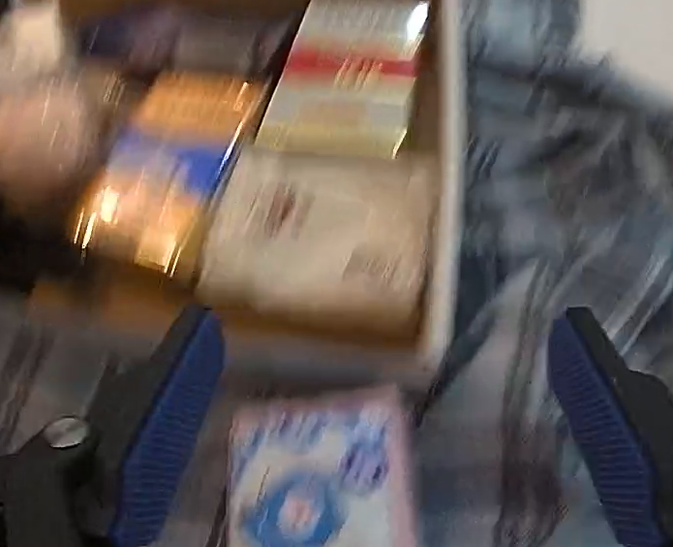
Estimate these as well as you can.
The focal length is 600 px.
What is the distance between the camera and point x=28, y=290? 18.3 cm
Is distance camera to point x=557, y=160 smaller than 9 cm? no
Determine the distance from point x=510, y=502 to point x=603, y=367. 7.6 cm
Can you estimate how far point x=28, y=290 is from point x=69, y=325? 2.4 cm
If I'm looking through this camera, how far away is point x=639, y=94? 21.2 cm
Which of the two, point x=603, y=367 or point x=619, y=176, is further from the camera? point x=619, y=176
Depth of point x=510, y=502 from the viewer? 15.1 cm
